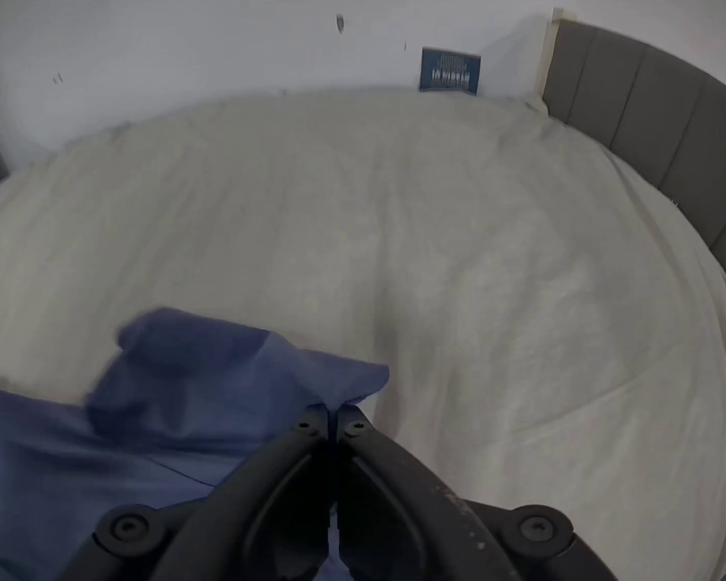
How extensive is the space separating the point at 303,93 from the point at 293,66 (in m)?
0.140

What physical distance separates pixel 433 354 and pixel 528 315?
8.8 cm

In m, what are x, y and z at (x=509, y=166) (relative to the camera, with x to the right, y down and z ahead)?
(0.207, -0.169, 0.349)

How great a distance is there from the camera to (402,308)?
8.30 inches

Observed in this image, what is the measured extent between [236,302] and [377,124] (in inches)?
15.02

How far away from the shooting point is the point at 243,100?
22.80 inches

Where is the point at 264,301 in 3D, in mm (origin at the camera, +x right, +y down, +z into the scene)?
(-74, 8, 212)

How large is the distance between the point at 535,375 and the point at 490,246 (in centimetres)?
12.3

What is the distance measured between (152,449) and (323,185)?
0.290 metres

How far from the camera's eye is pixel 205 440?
0.135 meters

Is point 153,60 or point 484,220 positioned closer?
point 484,220

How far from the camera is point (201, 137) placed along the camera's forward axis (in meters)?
0.418

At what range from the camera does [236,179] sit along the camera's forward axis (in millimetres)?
316

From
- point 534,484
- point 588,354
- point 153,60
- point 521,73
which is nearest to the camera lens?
point 534,484

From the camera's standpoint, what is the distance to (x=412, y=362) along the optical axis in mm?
187

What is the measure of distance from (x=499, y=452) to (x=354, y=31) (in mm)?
872

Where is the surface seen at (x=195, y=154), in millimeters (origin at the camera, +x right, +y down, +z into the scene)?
(-260, -215, 373)

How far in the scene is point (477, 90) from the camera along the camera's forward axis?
688 mm

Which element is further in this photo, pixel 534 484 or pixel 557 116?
pixel 557 116

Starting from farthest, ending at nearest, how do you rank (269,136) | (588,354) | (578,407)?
(269,136) > (588,354) > (578,407)

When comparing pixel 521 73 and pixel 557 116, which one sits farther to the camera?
pixel 521 73

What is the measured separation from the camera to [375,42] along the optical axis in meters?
0.581

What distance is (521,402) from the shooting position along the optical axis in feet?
0.555
